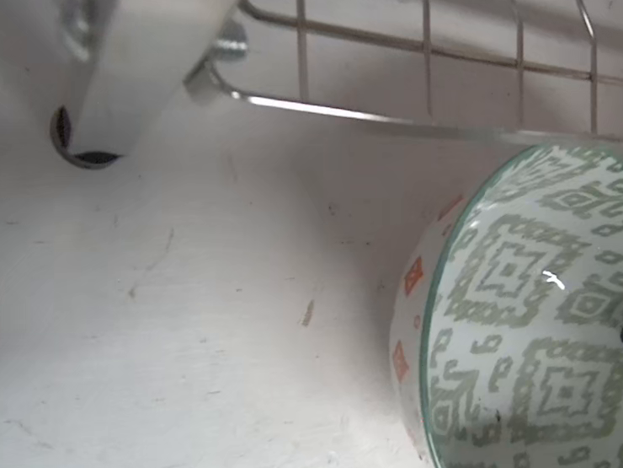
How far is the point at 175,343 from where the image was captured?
0.547ft

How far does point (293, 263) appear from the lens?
181 millimetres

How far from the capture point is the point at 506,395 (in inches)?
8.01

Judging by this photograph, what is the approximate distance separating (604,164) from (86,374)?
15.8 cm

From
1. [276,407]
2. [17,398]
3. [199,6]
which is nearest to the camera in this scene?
[199,6]

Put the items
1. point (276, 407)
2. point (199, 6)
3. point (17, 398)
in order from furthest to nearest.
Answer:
point (276, 407) > point (17, 398) > point (199, 6)

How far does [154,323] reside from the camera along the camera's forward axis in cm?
16.4

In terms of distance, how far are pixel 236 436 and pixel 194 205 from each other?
6.5 centimetres

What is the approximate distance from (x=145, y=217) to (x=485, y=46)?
133 mm

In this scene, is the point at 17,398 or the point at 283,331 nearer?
the point at 17,398

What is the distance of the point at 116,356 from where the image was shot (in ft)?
0.527

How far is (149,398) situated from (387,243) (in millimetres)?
87

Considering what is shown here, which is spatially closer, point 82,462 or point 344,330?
point 82,462

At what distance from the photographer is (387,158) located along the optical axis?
0.643ft

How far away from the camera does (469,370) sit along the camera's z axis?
20.0 centimetres

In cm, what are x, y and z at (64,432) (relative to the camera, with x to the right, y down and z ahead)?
(-6.0, 4.7, 15.6)

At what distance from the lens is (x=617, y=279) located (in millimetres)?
193

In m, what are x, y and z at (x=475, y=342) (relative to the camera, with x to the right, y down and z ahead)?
(0.061, 0.038, 0.202)

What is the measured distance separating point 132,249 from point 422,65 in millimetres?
110

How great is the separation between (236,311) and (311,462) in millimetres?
54

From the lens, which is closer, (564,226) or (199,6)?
(199,6)

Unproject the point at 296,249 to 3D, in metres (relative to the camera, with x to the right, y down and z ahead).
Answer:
(-0.003, 0.005, 0.182)

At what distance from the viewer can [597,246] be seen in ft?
0.625
